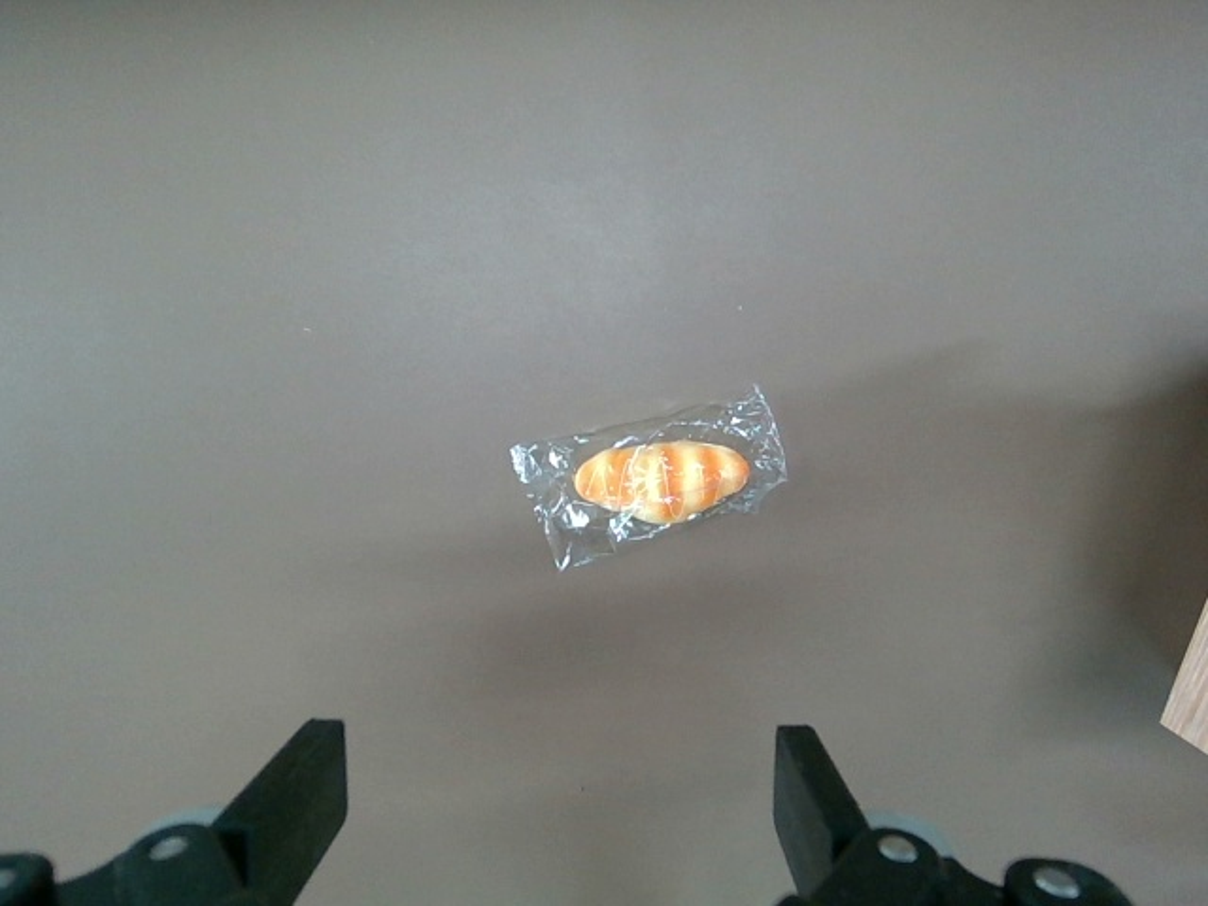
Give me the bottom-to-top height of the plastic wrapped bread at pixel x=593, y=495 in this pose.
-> 1.1 inches
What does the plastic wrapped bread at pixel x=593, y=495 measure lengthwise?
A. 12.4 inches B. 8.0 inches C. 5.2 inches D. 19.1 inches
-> B
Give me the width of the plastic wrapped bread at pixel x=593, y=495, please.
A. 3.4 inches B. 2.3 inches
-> A
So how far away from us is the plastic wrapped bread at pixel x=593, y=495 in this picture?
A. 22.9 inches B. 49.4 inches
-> A
